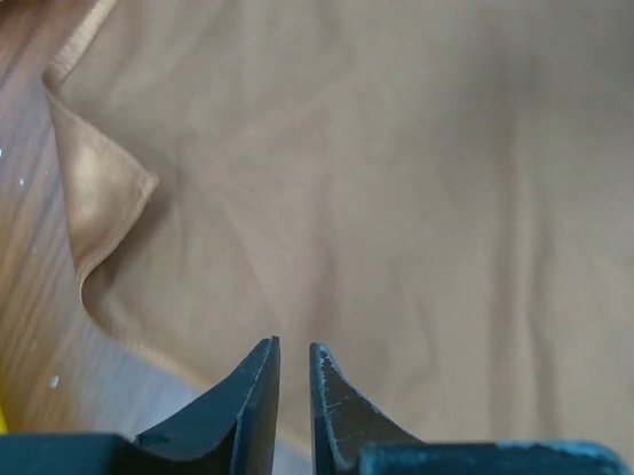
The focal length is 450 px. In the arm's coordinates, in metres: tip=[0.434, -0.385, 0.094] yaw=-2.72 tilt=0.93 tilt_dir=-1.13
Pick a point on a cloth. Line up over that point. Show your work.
Cloth: pixel (424, 188)
Spot straight below the gripper: (303, 341)
Offset right in the image ~ 0.059 m
Offset up in the image ~ 0.076 m
Image right, in the arm's axes = (cos(yaw), sin(yaw)) = (cos(-2.72), sin(-2.72)) = (-0.912, -0.409)
Image up, in the arm's axes = (-sin(yaw), cos(yaw)) = (0.409, -0.912)
Move = offset right * image right + offset up * image up = 0.059 * (-0.912, -0.409) + 0.076 * (0.409, -0.912) = (-0.023, -0.093) m
Goal = tip + move = (0.434, -0.385) + (-0.023, -0.093) = (0.411, -0.478) m
Distance to move = sqrt((-0.023)**2 + (-0.093)**2) = 0.096 m
Lined up to begin with (within 0.02 m)? 0.096 >= 0.02, so no
